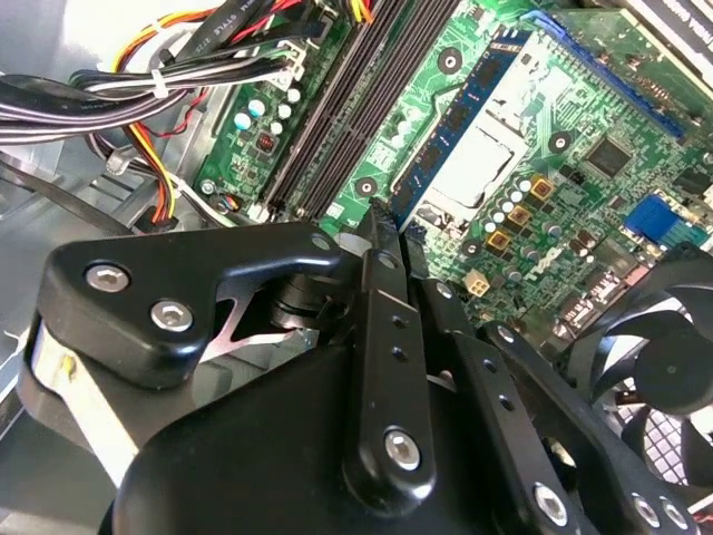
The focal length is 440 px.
[INFO] the spot at column 593, row 21 distance from viewpoint: 0.161 m
[INFO] shallower of the black fan @ column 657, row 369 and the processor socket @ column 481, row 167: The black fan
[INFO] the spot at column 498, row 487 z distance from camera: 0.068 m
[INFO] the spot at column 374, row 211 observed depth: 0.162 m
[INFO] the spot at column 612, row 341 observed depth: 0.228 m
